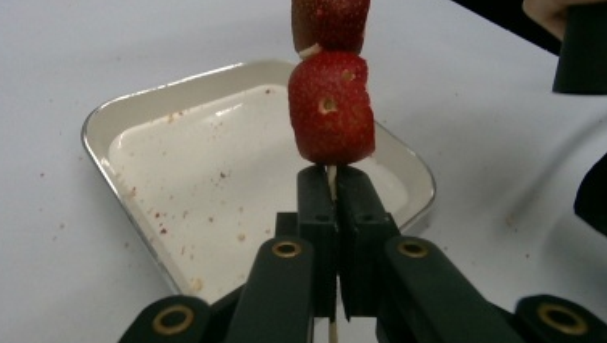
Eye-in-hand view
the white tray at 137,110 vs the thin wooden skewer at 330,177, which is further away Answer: white tray
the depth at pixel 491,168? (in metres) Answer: 0.245
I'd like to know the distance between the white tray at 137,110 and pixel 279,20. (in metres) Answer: 0.190
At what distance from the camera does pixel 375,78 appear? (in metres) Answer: 0.297
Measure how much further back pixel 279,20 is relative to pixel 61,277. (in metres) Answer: 0.196
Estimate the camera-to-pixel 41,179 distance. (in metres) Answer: 0.168
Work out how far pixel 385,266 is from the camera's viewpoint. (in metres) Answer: 0.065
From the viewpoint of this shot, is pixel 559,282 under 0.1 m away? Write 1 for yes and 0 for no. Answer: 0
